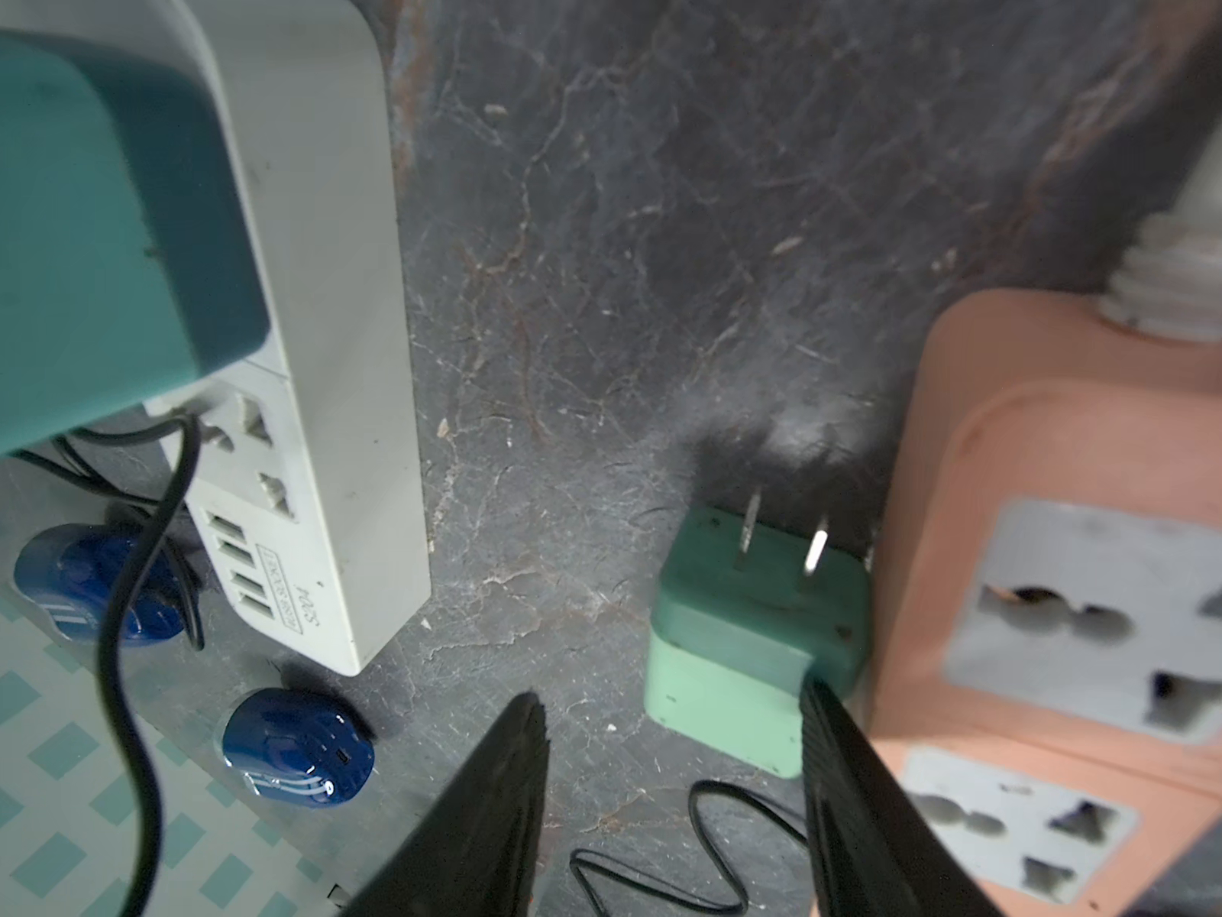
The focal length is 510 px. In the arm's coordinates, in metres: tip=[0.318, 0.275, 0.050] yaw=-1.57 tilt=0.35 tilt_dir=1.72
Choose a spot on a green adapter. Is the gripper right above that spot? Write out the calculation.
Green adapter: at (760, 616)
Spot straight below the gripper: (694, 675)
Gap right in the image ≈ 0.012 m
Gap up in the image ≈ 0.017 m
Image right, in the arm's axes = (cos(yaw), sin(yaw)) = (cos(-1.57), sin(-1.57)) = (0.001, -1.000)
Image up, in the arm's axes = (-sin(yaw), cos(yaw)) = (1.000, 0.001)
Move = gap right × image right + gap up × image up = 0.012 × (0.001, -1.000) + 0.017 × (1.000, 0.001) = (0.017, -0.012) m
New position = tip + move = (0.318, 0.275) + (0.017, -0.012) = (0.335, 0.263) m
Length of the move = √(0.017² + (-0.012)²) = 0.021 m
Lined up (within 0.02 m)? 0.021 ≥ 0.02, so no
